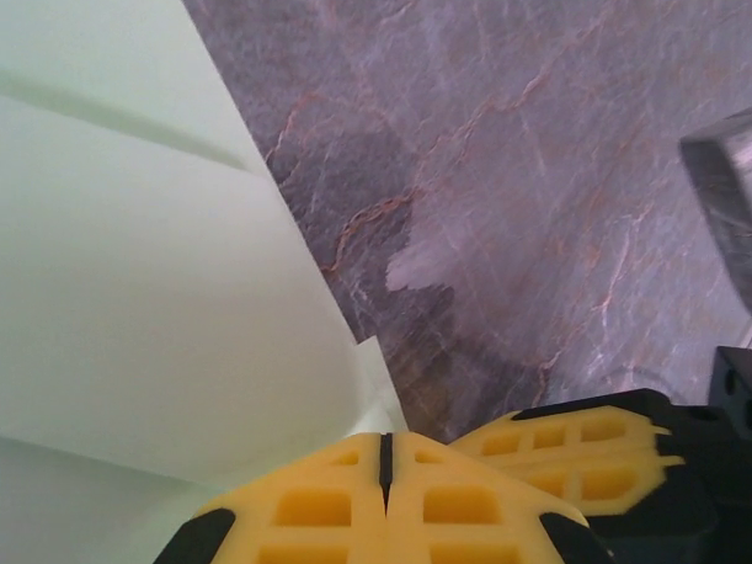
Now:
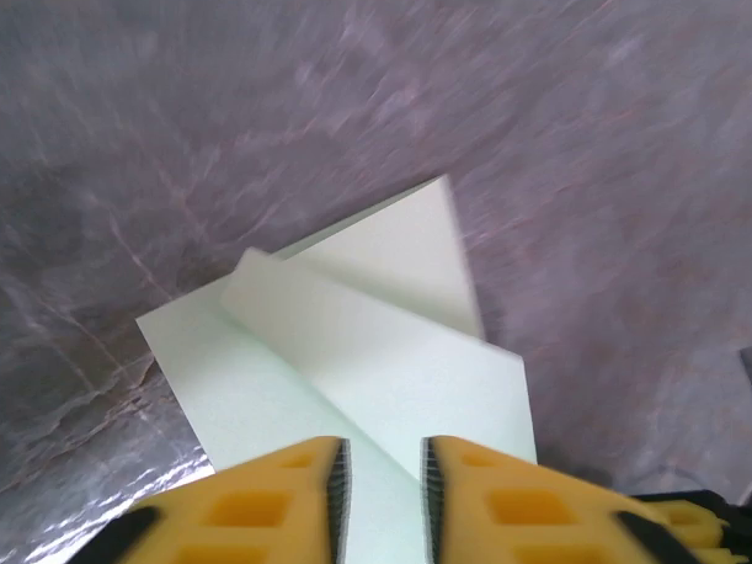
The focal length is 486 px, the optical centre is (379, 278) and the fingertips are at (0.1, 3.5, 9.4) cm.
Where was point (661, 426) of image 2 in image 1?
[612, 322]
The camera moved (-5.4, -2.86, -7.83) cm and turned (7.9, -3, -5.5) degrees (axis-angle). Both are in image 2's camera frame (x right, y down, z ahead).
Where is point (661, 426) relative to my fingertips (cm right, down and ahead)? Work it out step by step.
Match in image 1: (612, 322)
Lens distortion: small, but the parallax is too slight for a reliable depth
Estimated depth ≈ 27.7 cm
Right of the camera ≈ 16.3 cm
Down from the camera ≈ 8.6 cm
From the fingertips = (right, down, depth) - fingertips = (16.3, 8.6, 27.7) - (0.1, 3.5, 9.4) = (16.2, 5.1, 18.3) cm
If I closed now, would that point be between the fingertips? no
